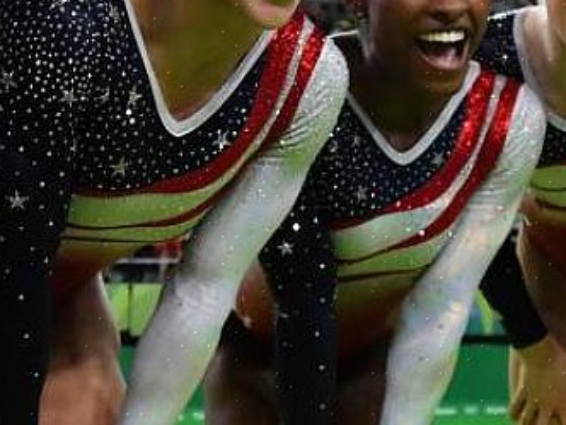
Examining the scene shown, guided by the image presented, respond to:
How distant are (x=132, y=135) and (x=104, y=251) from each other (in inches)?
14.0

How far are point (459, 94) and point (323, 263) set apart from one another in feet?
1.87

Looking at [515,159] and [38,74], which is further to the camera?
[515,159]

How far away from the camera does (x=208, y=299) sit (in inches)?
115

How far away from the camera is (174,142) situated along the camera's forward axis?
112 inches

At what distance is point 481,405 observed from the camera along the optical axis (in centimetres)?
1325

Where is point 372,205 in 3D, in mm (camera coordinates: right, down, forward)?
(195, -15, 3347)

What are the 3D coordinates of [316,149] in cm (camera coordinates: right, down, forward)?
(6, -12, 300)

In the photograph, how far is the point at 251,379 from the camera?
3535 millimetres

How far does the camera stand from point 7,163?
8.63 feet

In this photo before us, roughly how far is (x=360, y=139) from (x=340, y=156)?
0.06 m

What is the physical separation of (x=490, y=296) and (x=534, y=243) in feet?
1.03

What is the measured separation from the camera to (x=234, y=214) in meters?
2.93

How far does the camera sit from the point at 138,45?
108 inches

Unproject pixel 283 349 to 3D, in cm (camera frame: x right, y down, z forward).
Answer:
(0, 27, 313)

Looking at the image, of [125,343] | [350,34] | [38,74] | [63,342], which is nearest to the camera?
[38,74]

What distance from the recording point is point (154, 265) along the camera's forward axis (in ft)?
47.4

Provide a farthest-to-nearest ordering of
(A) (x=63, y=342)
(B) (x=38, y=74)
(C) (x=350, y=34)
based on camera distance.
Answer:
(C) (x=350, y=34)
(A) (x=63, y=342)
(B) (x=38, y=74)

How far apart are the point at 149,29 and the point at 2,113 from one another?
0.31 metres

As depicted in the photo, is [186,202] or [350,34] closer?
[186,202]

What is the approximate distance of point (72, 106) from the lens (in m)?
2.67

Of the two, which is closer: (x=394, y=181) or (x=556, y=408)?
(x=394, y=181)

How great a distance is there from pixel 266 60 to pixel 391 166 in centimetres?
54
